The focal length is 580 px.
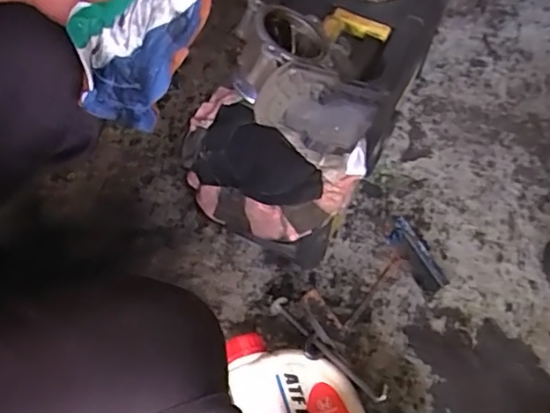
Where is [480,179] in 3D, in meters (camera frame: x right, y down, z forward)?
(0.262, -0.033, 0.762)

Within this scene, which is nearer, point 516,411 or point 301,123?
point 301,123

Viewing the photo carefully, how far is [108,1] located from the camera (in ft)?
1.253

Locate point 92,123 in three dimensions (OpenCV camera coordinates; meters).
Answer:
(-0.153, -0.069, 0.480)

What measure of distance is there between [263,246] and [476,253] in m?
0.257

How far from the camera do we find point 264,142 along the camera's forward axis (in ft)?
1.863

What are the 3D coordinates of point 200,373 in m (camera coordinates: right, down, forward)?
(-0.047, 0.105, 0.359)

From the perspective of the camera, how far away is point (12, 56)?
43.1cm

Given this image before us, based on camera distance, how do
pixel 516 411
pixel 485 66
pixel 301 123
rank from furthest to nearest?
pixel 485 66 > pixel 516 411 > pixel 301 123

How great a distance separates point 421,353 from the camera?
65.9cm

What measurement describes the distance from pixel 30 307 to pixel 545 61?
0.767 metres

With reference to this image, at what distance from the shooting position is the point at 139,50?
42.4 centimetres

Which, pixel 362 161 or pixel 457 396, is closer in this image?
pixel 362 161

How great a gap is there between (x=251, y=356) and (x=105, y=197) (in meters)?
0.297

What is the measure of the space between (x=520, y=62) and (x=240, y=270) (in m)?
0.493

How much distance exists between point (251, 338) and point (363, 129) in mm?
250

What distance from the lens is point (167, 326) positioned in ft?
1.218

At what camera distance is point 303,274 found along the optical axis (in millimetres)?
704

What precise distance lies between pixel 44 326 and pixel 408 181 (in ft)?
1.741

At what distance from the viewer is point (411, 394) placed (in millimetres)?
642

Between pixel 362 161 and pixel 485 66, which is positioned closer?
pixel 362 161

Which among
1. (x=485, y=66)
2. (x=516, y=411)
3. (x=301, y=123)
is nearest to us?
(x=301, y=123)

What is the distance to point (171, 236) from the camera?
0.723 m
